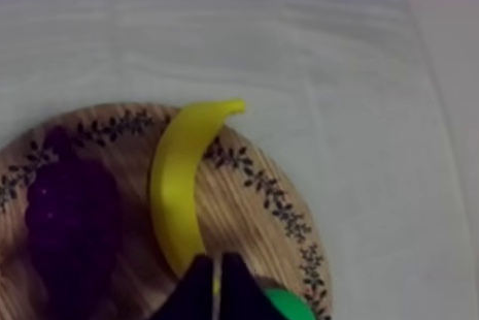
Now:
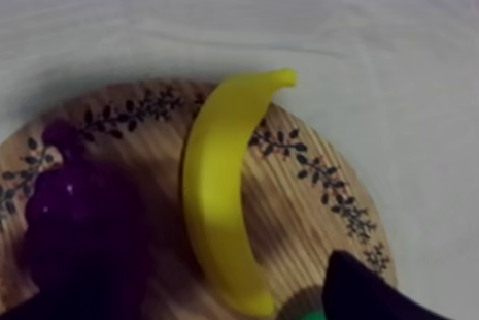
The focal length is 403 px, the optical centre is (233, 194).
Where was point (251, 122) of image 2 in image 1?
[206, 137]
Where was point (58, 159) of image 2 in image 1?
[54, 158]
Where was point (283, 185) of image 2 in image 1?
[232, 191]
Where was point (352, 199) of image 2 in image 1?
[290, 206]
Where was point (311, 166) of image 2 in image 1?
[256, 177]
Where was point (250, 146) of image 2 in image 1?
[206, 158]
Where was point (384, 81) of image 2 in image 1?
[325, 111]
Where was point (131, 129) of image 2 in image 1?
[112, 140]
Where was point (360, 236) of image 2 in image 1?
[296, 237]
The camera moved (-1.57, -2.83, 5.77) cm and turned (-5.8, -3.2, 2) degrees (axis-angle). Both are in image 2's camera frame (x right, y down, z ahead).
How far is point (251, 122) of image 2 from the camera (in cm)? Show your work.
Same point in image 1: (206, 137)
Lens distortion: small
With the camera's turn undone = (206, 137) rotated by (5.8, 3.2, -2) degrees = (226, 95)
Parallax in y = 95 - 122 = -27 px
Pixels from centre = 95 - 194 = -99 px
Depth = (focal length × move down - pixels from centre × move ahead) / parallax = (403 × (-2.83) - (-99) × 5.77) / (-27) = (-1140.49 - (-571.23)) / (-27) = -569.26 / (-27) = 21.1 cm
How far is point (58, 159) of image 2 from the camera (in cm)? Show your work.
Same point in image 1: (54, 158)
Lens distortion: too large to triangulate
Depth by eye ≈ 20.8 cm
